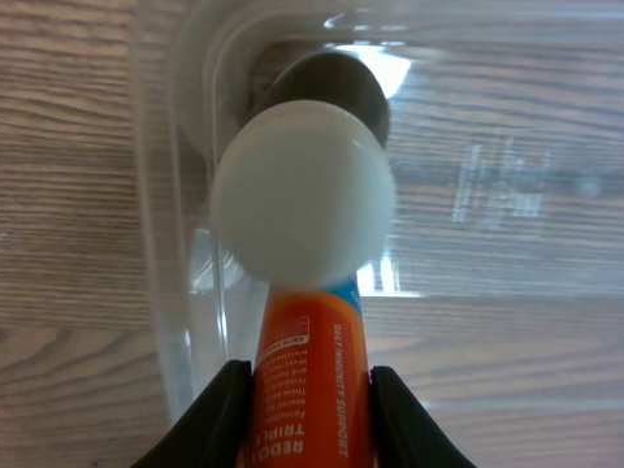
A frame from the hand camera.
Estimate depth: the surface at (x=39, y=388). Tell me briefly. 0.217 meters, roughly.
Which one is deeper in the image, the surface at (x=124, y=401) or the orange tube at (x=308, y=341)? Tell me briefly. The surface at (x=124, y=401), I'd say.
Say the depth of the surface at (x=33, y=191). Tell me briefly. Looks like 0.178 meters.
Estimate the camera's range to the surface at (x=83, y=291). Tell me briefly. 0.197 meters or so.
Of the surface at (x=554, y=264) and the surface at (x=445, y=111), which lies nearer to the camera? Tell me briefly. the surface at (x=445, y=111)
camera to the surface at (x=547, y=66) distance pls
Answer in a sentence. I'd estimate 0.168 meters.
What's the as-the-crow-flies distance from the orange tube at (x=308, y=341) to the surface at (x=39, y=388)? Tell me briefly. approx 0.201 meters
